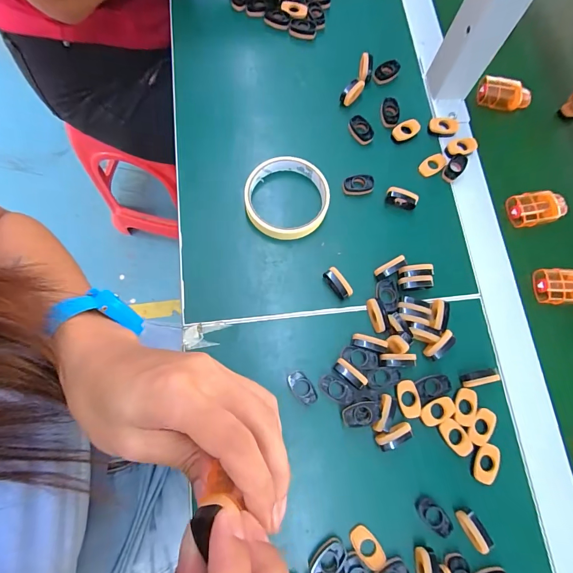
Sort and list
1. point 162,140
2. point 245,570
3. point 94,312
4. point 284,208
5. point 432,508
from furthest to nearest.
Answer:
1. point 162,140
2. point 284,208
3. point 432,508
4. point 94,312
5. point 245,570

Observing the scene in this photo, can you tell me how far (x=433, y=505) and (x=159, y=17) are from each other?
27.49 inches

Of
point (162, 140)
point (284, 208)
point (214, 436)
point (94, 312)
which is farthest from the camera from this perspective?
point (162, 140)

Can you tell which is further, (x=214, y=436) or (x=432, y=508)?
(x=432, y=508)

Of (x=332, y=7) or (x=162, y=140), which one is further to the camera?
(x=162, y=140)

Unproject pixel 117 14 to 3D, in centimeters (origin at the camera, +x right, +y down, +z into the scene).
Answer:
(-24.5, -39.5, 51.6)

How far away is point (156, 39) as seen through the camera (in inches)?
21.18

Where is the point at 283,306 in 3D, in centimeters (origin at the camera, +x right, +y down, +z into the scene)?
(-0.3, 2.0, 34.8)

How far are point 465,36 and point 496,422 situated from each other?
37.1cm

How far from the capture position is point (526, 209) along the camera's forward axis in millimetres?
391

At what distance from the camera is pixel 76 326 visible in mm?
222

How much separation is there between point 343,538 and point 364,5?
575 millimetres

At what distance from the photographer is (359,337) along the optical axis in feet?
1.076

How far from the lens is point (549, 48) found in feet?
2.341

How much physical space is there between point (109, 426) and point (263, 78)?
1.367ft

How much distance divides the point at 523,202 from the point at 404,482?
0.316 m

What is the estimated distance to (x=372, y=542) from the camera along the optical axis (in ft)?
0.977

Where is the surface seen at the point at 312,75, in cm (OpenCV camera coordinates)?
(3.1, -25.5, 43.0)

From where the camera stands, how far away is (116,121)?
58.1 cm

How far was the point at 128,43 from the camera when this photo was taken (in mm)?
535

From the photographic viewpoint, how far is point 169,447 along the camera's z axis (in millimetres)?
178

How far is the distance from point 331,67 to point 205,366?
0.402 meters

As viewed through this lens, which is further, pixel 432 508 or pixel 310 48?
pixel 310 48
